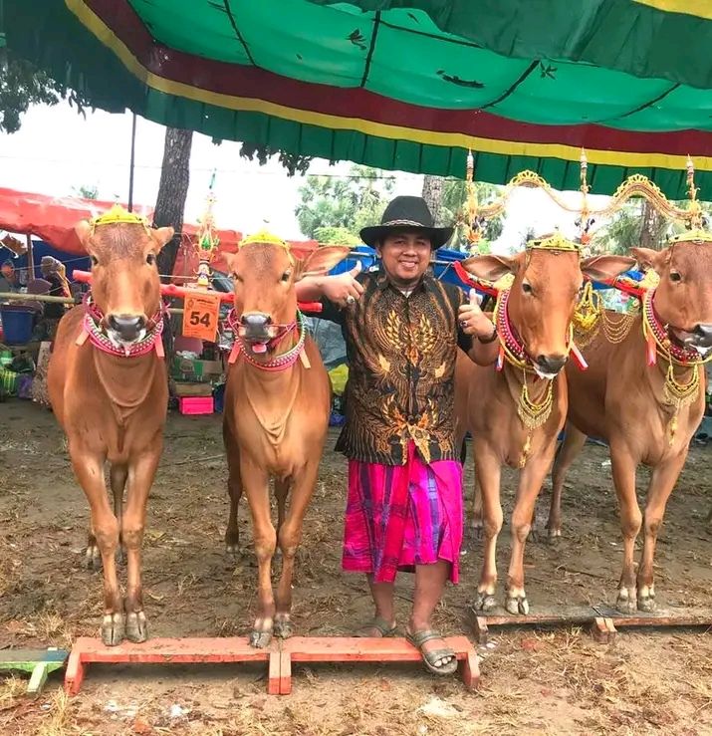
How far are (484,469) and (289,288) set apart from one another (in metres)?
1.72

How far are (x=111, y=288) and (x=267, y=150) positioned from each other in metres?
5.19

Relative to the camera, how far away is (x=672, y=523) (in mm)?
6297

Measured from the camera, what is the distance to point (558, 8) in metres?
3.08

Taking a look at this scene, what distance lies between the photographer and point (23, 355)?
10578mm

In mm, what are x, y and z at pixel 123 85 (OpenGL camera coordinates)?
(-1793, 2185, -5277)

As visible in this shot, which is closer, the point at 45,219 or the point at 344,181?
the point at 45,219

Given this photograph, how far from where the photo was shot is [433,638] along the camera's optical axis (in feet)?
11.1

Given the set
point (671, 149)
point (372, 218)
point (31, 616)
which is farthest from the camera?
point (372, 218)

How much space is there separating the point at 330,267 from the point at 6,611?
107 inches

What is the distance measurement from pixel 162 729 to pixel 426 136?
17.8 feet

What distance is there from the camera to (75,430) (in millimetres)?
3498

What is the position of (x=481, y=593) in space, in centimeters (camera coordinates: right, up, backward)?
(74, -133, -403)

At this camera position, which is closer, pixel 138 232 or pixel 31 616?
pixel 138 232

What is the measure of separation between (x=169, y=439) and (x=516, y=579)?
543 centimetres

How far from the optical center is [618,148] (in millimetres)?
6531

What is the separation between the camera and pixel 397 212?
3.53m

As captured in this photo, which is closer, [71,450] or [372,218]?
[71,450]

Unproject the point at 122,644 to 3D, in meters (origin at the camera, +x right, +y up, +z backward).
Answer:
(-1.15, -1.37, -3.38)

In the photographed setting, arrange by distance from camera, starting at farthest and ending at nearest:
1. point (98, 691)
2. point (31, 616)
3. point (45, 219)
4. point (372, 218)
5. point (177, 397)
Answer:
point (372, 218) → point (45, 219) → point (177, 397) → point (31, 616) → point (98, 691)

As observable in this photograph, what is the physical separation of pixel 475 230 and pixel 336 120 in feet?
7.57

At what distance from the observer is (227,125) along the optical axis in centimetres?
602

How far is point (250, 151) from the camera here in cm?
833
